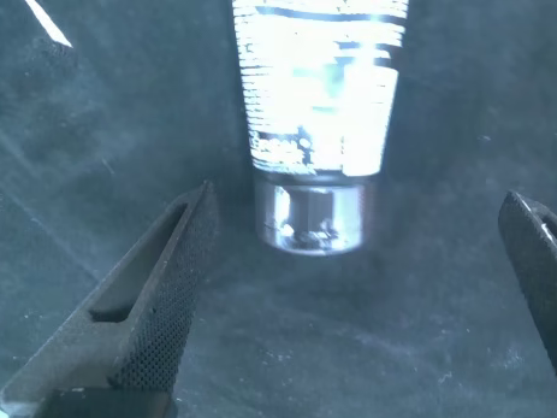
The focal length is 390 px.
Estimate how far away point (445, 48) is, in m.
0.157
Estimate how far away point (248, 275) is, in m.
0.209
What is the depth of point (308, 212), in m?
0.141
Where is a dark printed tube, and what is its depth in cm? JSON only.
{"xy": [320, 46], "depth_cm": 13.0}
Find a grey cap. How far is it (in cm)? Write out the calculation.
Location: (312, 216)
Endpoints: (257, 216), (367, 219)
Size in the image = sqrt((367 - 257)^2 + (219 - 216)^2) = 110 px
Real size: about 4.3 cm
Distance = focal length * real size / size in the image = 390 * 4.3 / 110 = 15.2 cm
